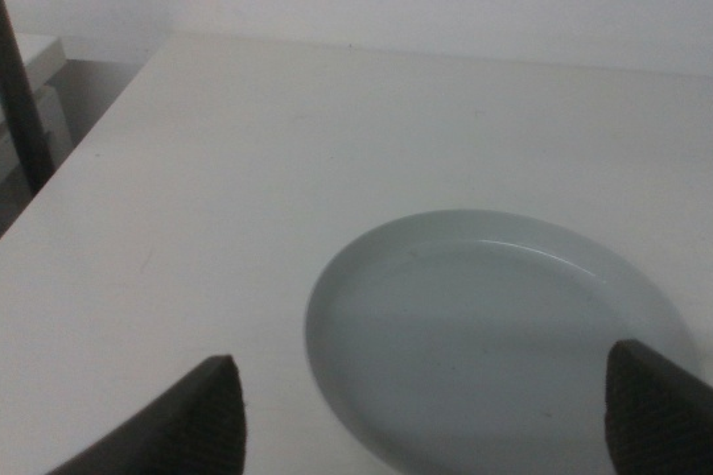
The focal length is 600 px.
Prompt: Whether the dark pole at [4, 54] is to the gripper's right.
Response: No

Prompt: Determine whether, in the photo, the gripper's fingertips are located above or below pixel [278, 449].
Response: Above

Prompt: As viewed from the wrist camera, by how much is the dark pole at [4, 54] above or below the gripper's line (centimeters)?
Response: up 4.0

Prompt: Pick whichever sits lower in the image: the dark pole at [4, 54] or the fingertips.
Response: The fingertips

